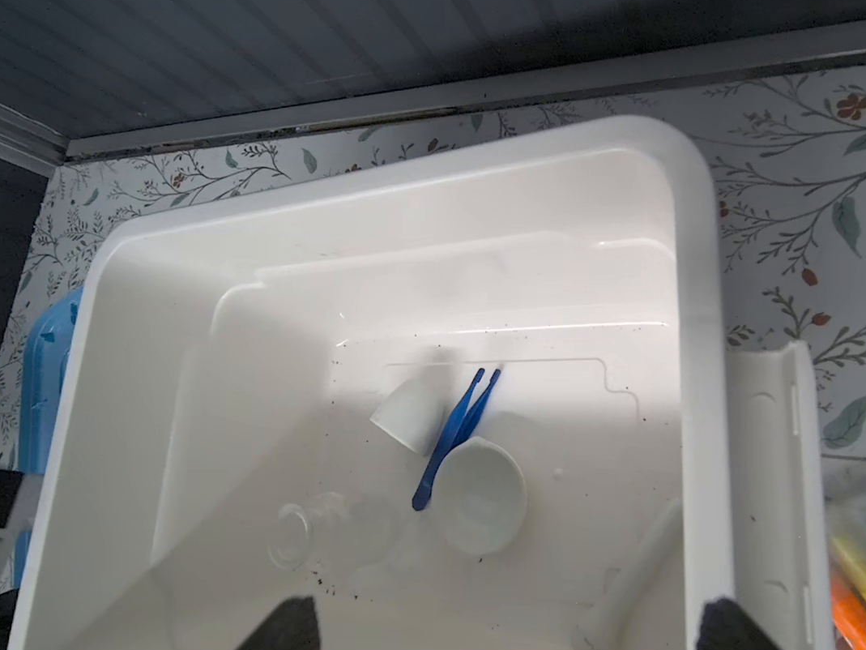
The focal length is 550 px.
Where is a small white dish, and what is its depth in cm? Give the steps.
Location: (480, 488)
Endpoints: (455, 547), (503, 450)
Span in the image = √((503 − 455)² + (547 − 450)²) = 108 px
Actual span ≈ 6.9 cm
Depth = focal length × actual span ÷ span in the image = 550 × 6.9 ÷ 108 = 35.1 cm
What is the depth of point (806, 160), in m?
0.323
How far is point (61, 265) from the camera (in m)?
0.634
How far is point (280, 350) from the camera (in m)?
0.396
